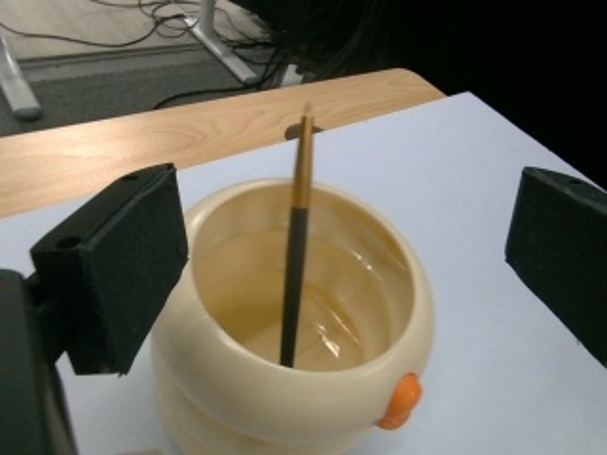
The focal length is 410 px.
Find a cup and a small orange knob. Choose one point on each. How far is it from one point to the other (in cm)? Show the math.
Cup: pixel (245, 404), depth ~ 11.3 cm
Small orange knob: pixel (406, 395), depth ~ 12.5 cm
Difference in the image plane ~ 4.7 cm
Depth difference = 12.5 - 11.3 = 1.2 cm
Total distance = sqrt(difference in the image plane**2 + depth difference**2) = sqrt(4.7**2 + 1.2**2) = 4.9 cm
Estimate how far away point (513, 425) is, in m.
0.230
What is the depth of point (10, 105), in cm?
116.8
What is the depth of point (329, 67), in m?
1.467
